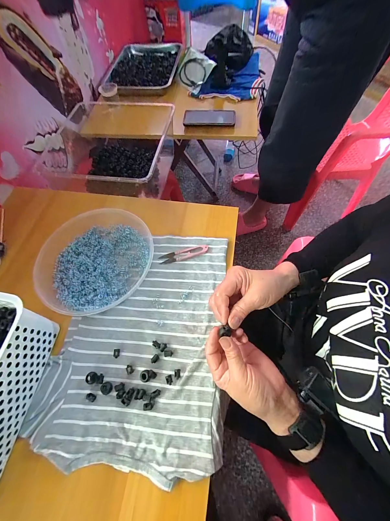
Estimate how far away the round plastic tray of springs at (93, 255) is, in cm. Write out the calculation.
Edge pixels: (34, 262), (151, 262)
Real size ~ 23.4 cm
Apparent size = 151 - 34 = 117 px
Focal length ~ 210 px
Depth = focal length * real size / apparent size = 210 * 23.4 / 117 = 42.0 cm
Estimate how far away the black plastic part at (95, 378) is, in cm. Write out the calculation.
Edge pixels: (85, 377), (104, 377)
Real size ~ 3.0 cm
Apparent size = 104 - 85 = 19 px
Depth = focal length * real size / apparent size = 210 * 3.0 / 19 = 33.2 cm
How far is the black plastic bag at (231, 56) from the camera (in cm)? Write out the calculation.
Edge pixels: (249, 38), (210, 84)
Real size ~ 23.3 cm
Apparent size = sqrt((249 - 210)**2 + (84 - 38)**2) = 60 px
Depth = focal length * real size / apparent size = 210 * 23.3 / 60 = 81.5 cm
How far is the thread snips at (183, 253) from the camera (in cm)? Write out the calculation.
Edge pixels: (159, 261), (208, 248)
Real size ~ 10.5 cm
Apparent size = sqrt((208 - 159)**2 + (261 - 248)**2) = 51 px
Depth = focal length * real size / apparent size = 210 * 10.5 / 51 = 43.2 cm
